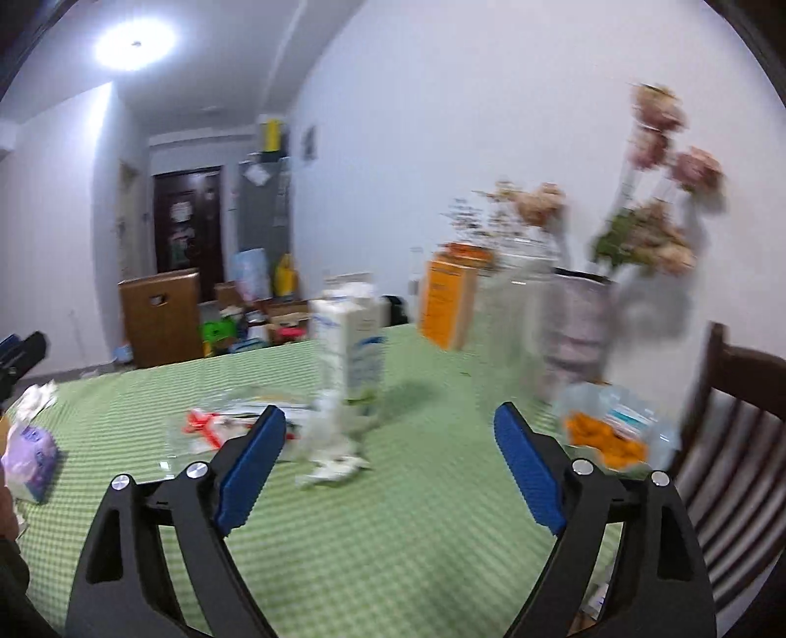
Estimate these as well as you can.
1. Give me the width of the milk carton, please. (Unit: inches)
3.5 inches
2. How much distance separates the camera from the orange box at (448, 291) (inches)?
29.3 inches
3. What's the distance to the milk carton from the camera position (inches)?
14.4 inches
4. Work out how far the orange box at (448, 291) is from the milk carton at (348, 320). (Unit: inches)
17.0 inches
